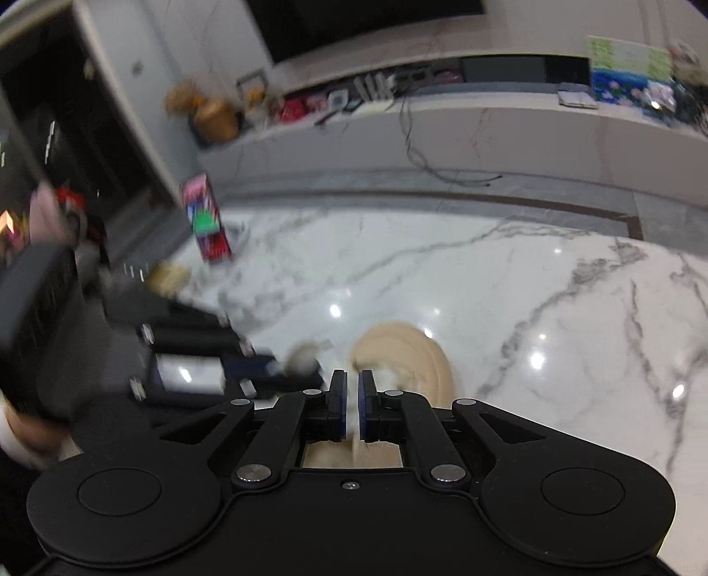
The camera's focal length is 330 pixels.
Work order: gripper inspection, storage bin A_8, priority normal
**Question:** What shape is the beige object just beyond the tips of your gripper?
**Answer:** Curved, like a hook or arch

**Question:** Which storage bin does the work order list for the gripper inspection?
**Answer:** A_8

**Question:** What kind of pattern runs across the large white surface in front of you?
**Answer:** Grey marble veining

**Question:** How much further away from here is the spot at pixel [265, 88] than the spot at pixel [397, 437]? In m, please. Leave out the unit.
**Answer:** 1.68

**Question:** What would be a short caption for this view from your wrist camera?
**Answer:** Black gripper over a marble-patterned surface

